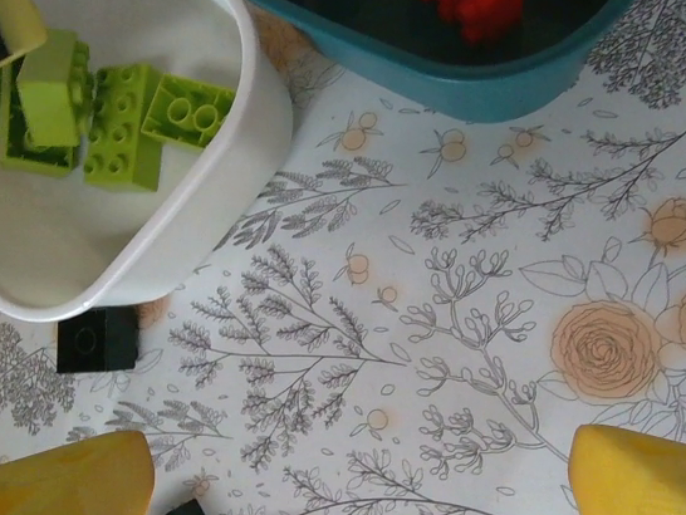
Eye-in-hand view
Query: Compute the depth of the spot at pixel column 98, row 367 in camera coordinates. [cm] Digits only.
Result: 23.5
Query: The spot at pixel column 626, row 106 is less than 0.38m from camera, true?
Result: Yep.
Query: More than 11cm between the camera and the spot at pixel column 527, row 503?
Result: Yep.
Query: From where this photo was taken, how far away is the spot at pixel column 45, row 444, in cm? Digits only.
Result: 26.9
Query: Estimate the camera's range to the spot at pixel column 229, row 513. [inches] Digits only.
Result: 9.0
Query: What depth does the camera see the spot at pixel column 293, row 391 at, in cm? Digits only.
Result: 22.7
